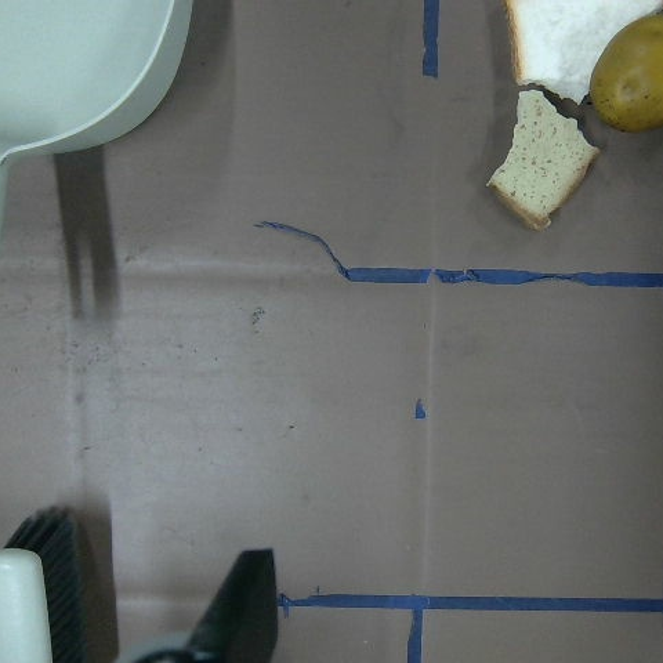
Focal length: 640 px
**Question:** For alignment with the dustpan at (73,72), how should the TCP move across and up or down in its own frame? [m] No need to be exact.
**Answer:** left by 0.25 m, up by 0.20 m

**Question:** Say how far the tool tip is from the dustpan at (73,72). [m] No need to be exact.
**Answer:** approx. 0.43 m

